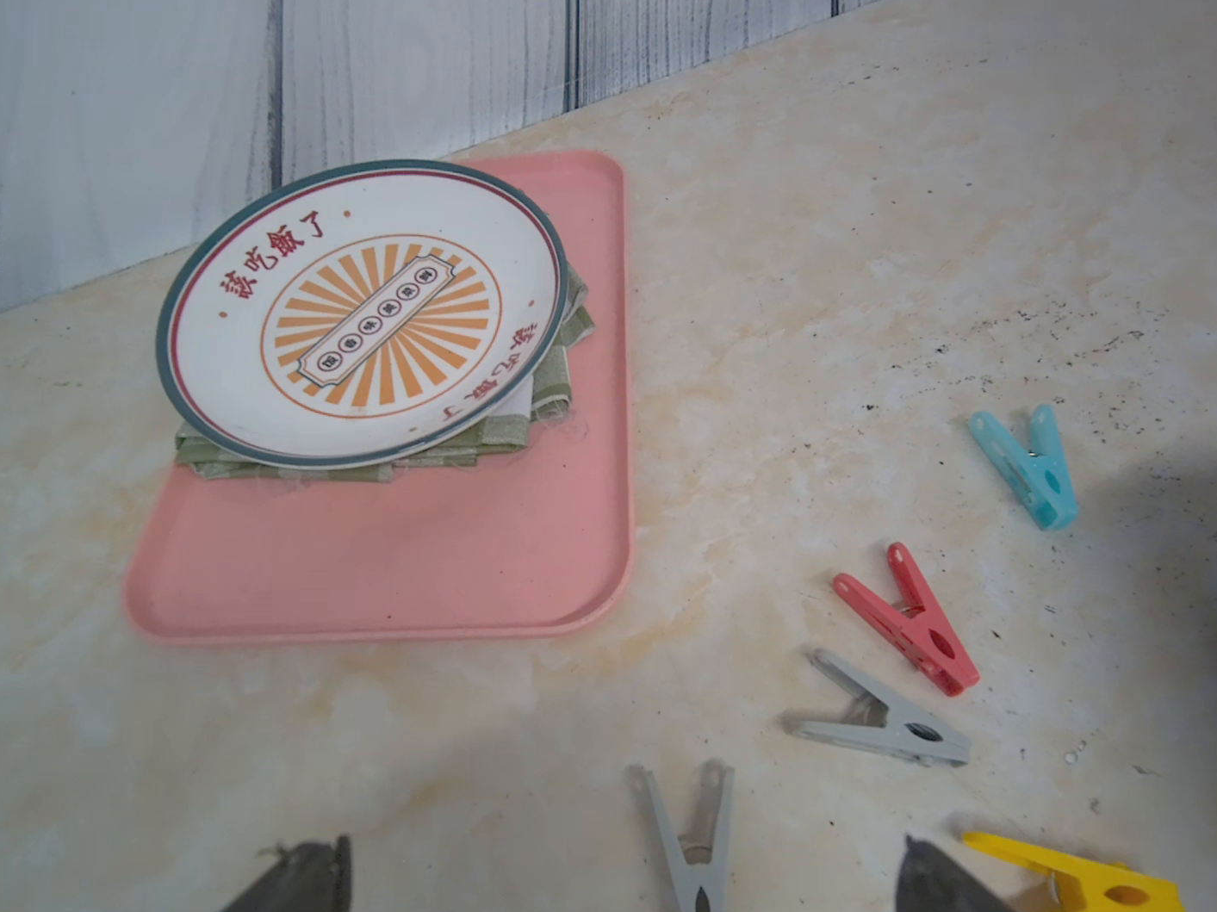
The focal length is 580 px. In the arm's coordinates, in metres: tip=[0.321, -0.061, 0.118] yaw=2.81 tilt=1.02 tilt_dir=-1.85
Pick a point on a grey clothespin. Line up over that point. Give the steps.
Grey clothespin: at (692, 868)
Going straight down, the gripper lands at: (623, 882)
Gap right in the image ≈ 0.022 m
Gap up in the image ≈ 0.003 m
Image right, in the arm's axes = (cos(yaw), sin(yaw)) = (cos(2.81), sin(2.81)) = (-0.946, 0.326)
Image up, in the arm's axes = (-sin(yaw), cos(yaw)) = (-0.326, -0.946)
Move = gap right × image right + gap up × image up = 0.022 × (-0.946, 0.326) + 0.003 × (-0.326, -0.946) = (-0.022, 0.004) m
Goal = tip + move = (0.321, -0.061) + (-0.022, 0.004) = (0.299, -0.057) m
Length of the move = √((-0.022)² + 0.004²) = 0.022 m
Lined up to begin with (within 0.02 m)? 0.022 ≥ 0.02, so no
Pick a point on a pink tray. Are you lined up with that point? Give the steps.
Pink tray: at (376, 555)
Going straight down, the gripper lands at: (623, 882)
Gap right in the image ≈ -0.104 m
Gap up in the image ≈ 0.117 m
Image right, in the arm's axes = (cos(yaw), sin(yaw)) = (cos(2.81), sin(2.81)) = (-0.946, 0.326)
Image up, in the arm's axes = (-sin(yaw), cos(yaw)) = (-0.326, -0.946)
Move = gap right × image right + gap up × image up = -0.104 × (-0.946, 0.326) + 0.117 × (-0.326, -0.946) = (0.060, -0.145) m
Goal = tip + move = (0.321, -0.061) + (0.060, -0.145) = (0.381, -0.206) m
Length of the move = √(0.060² + (-0.145)²) = 0.157 m
Lined up (within 0.02 m)? 0.157 ≥ 0.02, so no
